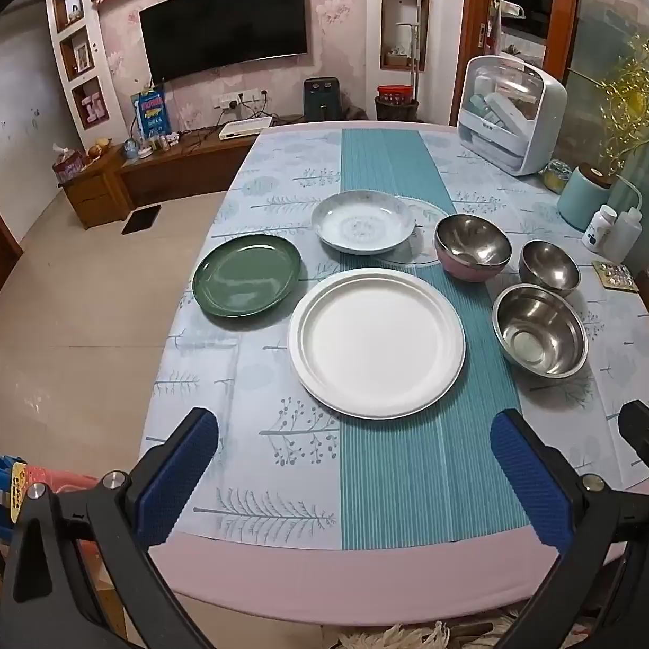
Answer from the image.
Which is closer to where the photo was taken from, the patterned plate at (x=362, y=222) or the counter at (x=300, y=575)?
The counter.
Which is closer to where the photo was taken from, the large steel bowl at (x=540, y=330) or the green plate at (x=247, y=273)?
The large steel bowl.
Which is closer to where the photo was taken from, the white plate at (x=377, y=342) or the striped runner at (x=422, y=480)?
The striped runner.
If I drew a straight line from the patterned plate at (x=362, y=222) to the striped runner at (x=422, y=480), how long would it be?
~42.8 cm.
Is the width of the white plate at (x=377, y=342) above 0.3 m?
No.
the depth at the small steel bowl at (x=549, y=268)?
~45.9 cm.
